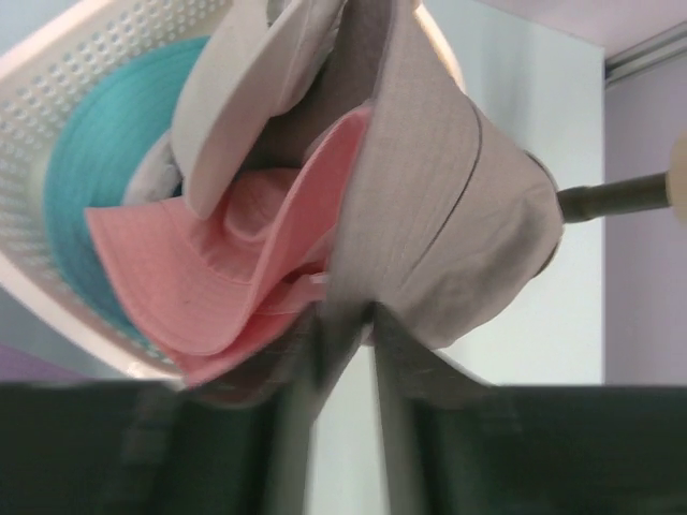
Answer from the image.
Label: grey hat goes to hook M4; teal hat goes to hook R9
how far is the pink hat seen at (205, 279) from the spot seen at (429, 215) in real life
17.8cm
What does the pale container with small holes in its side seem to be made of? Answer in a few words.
plastic
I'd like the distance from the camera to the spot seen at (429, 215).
15.7cm
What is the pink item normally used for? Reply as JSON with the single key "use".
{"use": "worn on the head for shade from the sun"}
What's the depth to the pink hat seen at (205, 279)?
27.9cm
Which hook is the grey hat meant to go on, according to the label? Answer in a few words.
hook M4
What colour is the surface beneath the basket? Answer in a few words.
white or pale grey
